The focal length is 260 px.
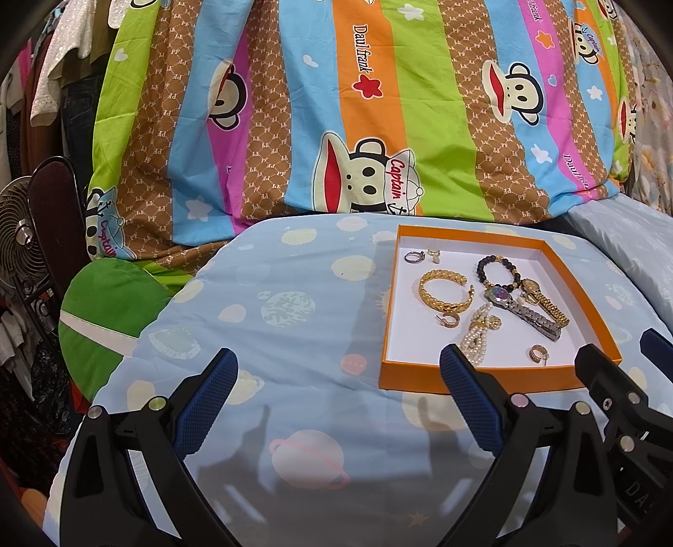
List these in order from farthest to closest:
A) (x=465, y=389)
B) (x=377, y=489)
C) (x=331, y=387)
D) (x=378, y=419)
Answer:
(x=331, y=387) → (x=378, y=419) → (x=377, y=489) → (x=465, y=389)

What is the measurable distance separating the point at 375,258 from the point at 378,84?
0.41 metres

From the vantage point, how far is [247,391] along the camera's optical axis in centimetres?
16.5

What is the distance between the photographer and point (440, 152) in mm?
446

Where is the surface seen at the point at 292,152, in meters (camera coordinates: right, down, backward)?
(-0.091, -0.252, -0.492)

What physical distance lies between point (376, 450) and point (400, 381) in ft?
0.15

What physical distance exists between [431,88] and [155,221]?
65.0 cm

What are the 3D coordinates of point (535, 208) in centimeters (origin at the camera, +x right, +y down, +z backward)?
(39.4, -12.9, -38.7)

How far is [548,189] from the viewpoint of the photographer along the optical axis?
380 mm

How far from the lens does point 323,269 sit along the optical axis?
29.0 centimetres

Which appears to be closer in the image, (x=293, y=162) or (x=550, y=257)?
(x=550, y=257)

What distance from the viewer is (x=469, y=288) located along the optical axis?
0.792ft

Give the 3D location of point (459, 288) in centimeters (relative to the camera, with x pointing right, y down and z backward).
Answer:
(12.6, 1.5, -24.4)

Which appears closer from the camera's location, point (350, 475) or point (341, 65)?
point (350, 475)

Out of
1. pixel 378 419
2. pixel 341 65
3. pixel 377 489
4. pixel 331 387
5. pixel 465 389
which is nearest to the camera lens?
pixel 465 389

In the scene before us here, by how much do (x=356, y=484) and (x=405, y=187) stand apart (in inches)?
19.14

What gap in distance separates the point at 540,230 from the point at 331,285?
392mm

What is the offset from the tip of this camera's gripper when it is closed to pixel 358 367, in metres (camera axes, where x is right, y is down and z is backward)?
(0.016, 0.034, -0.047)

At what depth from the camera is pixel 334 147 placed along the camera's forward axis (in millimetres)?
445

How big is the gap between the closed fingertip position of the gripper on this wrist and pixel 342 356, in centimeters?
6.5

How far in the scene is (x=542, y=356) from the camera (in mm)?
155

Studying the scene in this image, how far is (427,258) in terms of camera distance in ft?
0.97

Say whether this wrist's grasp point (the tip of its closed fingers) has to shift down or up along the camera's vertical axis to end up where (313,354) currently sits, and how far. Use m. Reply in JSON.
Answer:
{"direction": "down", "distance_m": 0.027}

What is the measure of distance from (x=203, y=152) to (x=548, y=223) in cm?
75.1

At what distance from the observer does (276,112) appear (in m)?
0.49

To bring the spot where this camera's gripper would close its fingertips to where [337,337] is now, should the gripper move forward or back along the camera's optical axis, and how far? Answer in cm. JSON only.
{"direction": "forward", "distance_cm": 7.4}

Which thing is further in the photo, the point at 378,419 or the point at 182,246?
the point at 182,246
